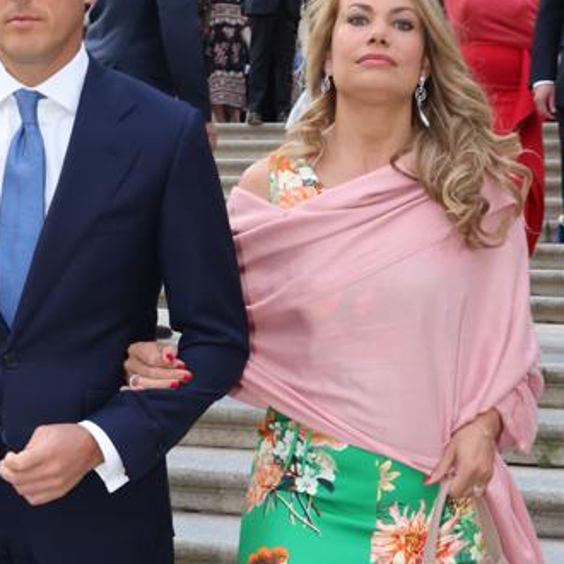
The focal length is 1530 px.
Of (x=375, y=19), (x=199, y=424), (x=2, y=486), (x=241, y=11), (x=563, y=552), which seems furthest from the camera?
(x=241, y=11)

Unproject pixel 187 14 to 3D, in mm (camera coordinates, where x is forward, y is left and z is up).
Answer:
(6645, 414, 1170)

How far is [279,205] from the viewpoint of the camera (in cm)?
326

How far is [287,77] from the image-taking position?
43.6 ft

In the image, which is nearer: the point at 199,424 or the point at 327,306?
the point at 327,306

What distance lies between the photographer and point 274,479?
309 cm

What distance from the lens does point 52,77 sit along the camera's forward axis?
285cm

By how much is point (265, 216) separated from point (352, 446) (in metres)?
0.52

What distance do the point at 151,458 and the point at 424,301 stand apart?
2.26 feet

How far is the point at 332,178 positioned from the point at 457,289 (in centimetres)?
38

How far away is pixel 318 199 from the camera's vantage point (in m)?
3.17

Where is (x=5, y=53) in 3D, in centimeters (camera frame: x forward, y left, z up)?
(280, 51, 42)

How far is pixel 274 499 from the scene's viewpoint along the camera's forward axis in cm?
307

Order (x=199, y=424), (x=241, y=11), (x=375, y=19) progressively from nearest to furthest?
(x=375, y=19) < (x=199, y=424) < (x=241, y=11)

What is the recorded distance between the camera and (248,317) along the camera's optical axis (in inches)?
124

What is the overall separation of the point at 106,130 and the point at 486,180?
845 millimetres

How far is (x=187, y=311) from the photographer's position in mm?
2805

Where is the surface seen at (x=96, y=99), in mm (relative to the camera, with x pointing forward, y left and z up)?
(2846, 348, 342)

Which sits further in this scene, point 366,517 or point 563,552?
point 563,552

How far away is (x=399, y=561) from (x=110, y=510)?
59 cm

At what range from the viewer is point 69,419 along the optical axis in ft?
8.93

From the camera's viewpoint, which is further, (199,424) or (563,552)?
(199,424)

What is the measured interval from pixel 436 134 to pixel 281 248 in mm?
431
